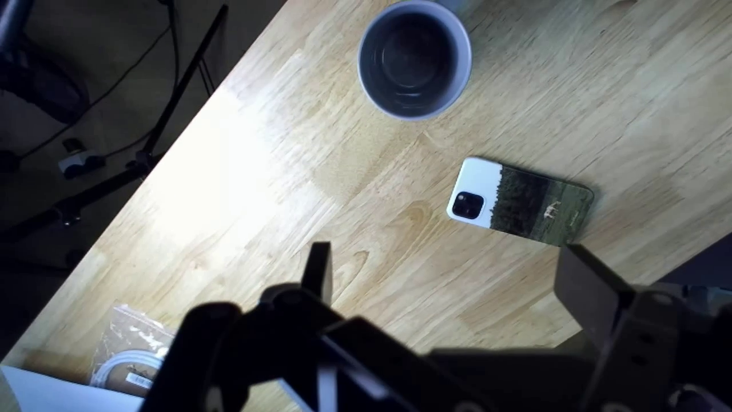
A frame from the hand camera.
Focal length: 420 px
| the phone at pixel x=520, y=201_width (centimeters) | 7.7 |
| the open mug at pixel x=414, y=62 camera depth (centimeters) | 42.2 |
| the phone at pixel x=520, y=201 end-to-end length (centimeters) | 15.4 |
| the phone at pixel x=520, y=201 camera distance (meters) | 0.466 |
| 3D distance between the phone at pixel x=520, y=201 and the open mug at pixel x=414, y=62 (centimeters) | 19.0 |
